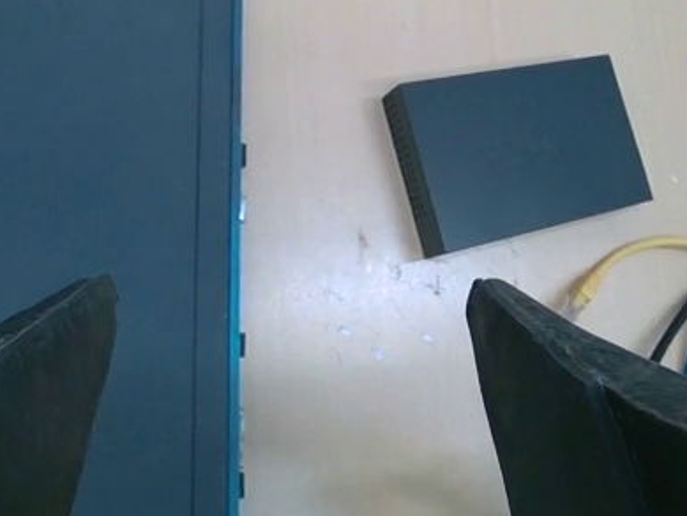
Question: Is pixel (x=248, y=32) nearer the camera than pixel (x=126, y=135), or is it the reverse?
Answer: pixel (x=126, y=135)

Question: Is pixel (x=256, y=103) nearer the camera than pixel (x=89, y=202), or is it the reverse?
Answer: pixel (x=89, y=202)

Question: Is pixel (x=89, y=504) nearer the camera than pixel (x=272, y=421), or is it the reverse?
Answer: pixel (x=89, y=504)

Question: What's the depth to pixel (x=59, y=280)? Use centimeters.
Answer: 29.1

